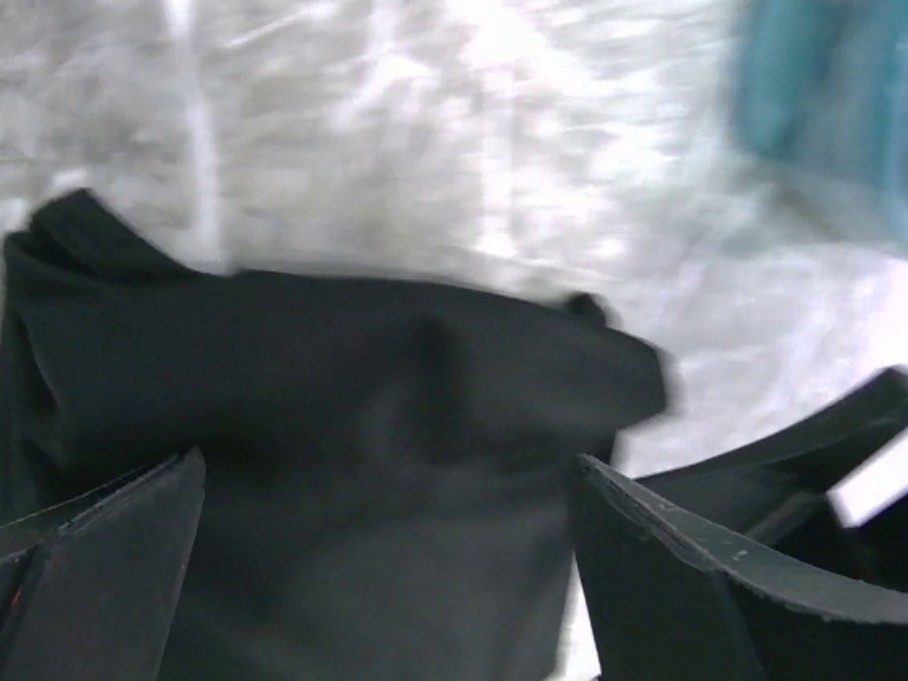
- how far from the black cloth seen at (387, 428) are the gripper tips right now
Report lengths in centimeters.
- The black cloth seen at (387, 428) is located 6.2 cm from the end effector's fingertips.
